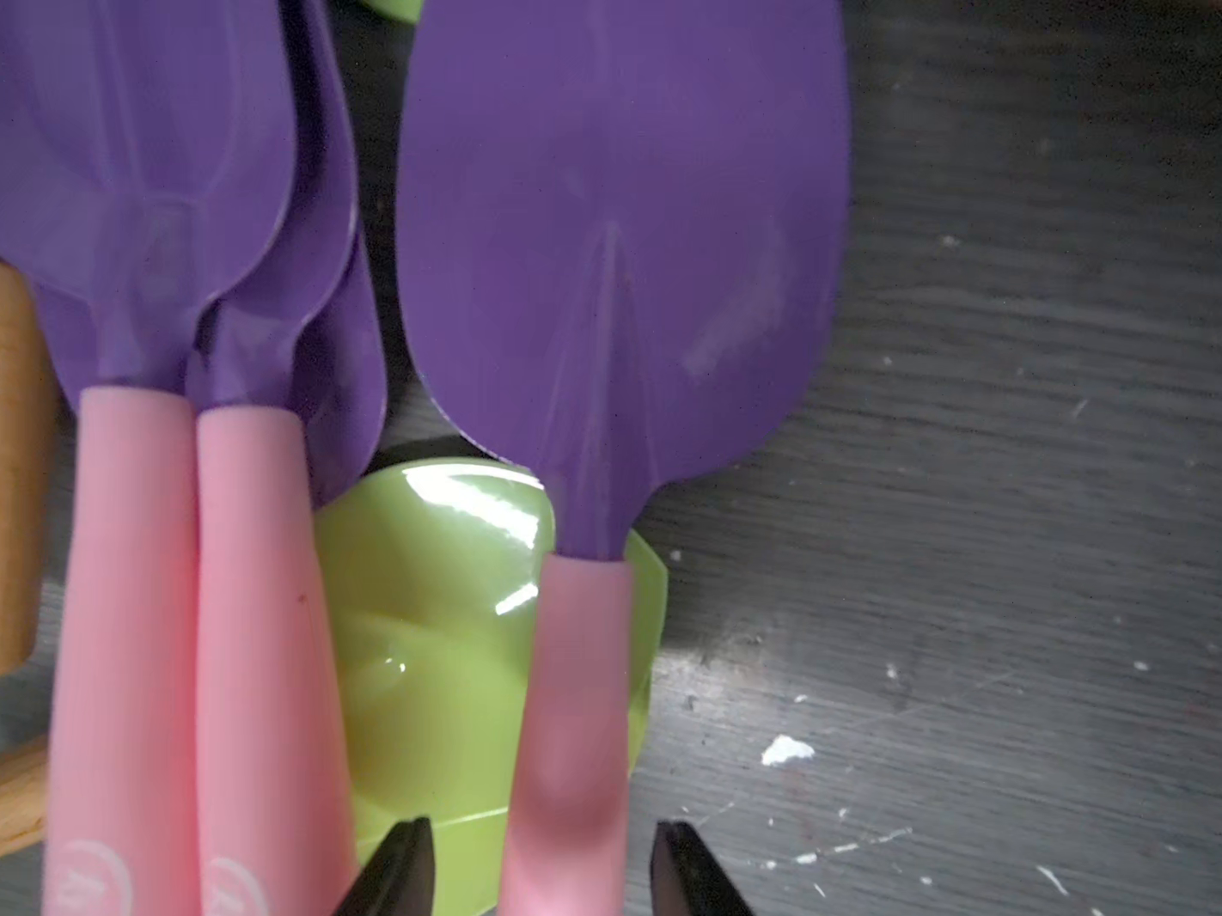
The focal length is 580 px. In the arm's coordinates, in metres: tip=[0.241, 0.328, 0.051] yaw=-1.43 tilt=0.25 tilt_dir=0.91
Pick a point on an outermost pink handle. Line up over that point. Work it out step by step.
Outermost pink handle: at (568, 807)
Going straight down, the gripper lands at: (558, 849)
Error right in the picture ≈ 0.001 m
Error up in the picture ≈ 0.008 m
Picture right, in the arm's axes = (cos(yaw), sin(yaw)) = (cos(-1.43), sin(-1.43)) = (0.140, -0.990)
Picture up, in the arm's axes = (-sin(yaw), cos(yaw)) = (0.990, 0.140)
Move = error right * picture right + error up * picture up = 0.001 * (0.140, -0.990) + 0.008 * (0.990, 0.140) = (0.008, 0.000) m
Target = tip + move = (0.241, 0.328) + (0.008, 0.000) = (0.249, 0.328) m
Length of the move = sqrt(0.008^2 + 0.000^2) = 0.008 m
Already lined up (within 0.02 m)? 0.008 < 0.02, so yes
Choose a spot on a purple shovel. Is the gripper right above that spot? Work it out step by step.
Purple shovel: at (620, 230)
Going straight down, the gripper lands at: (558, 849)
Error right in the picture ≈ 0.005 m
Error up in the picture ≈ 0.090 m
Picture right, in the arm's axes = (cos(yaw), sin(yaw)) = (cos(-1.43), sin(-1.43)) = (0.140, -0.990)
Picture up, in the arm's axes = (-sin(yaw), cos(yaw)) = (0.990, 0.140)
Move = error right * picture right + error up * picture up = 0.005 * (0.140, -0.990) + 0.090 * (0.990, 0.140) = (0.090, 0.008) m
Target = tip + move = (0.241, 0.328) + (0.090, 0.008) = (0.331, 0.336) m
Length of the move = sqrt(0.090^2 + 0.008^2) = 0.090 m
Lined up (within 0.02 m)? 0.090 >= 0.02, so no
